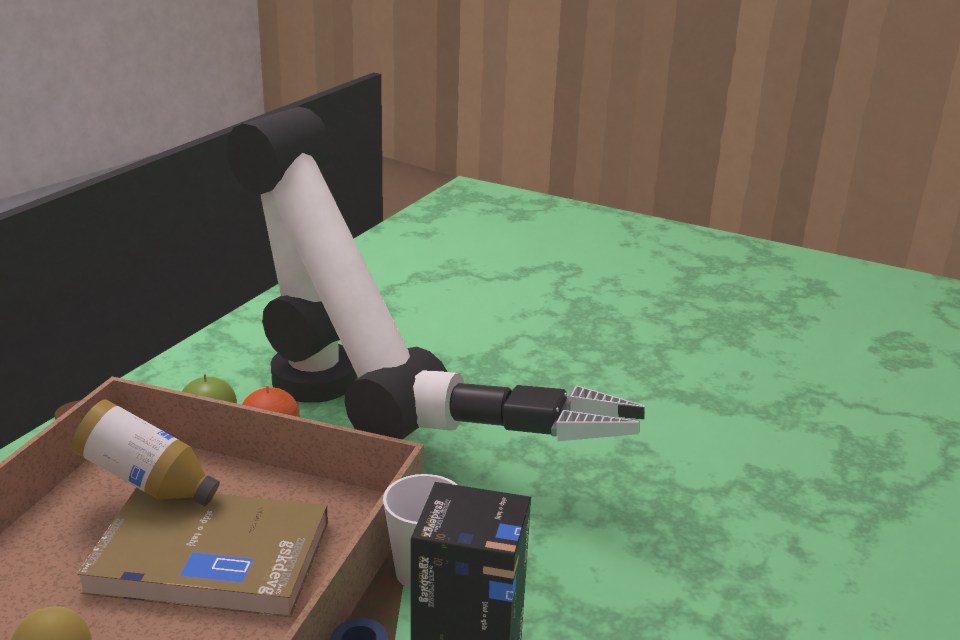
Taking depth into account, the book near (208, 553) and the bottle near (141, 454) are 13 centimetres apart.
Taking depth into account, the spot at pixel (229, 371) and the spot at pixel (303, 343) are 16 centimetres apart.
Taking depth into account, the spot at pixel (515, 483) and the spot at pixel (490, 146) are 358 centimetres apart.
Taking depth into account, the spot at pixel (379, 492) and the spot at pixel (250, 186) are 40 centimetres apart.
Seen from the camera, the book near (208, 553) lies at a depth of 104 centimetres.
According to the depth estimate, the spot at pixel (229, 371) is 141 centimetres from the camera.
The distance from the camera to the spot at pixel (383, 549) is 107 centimetres.
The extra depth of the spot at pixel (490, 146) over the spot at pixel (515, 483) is 345 centimetres.
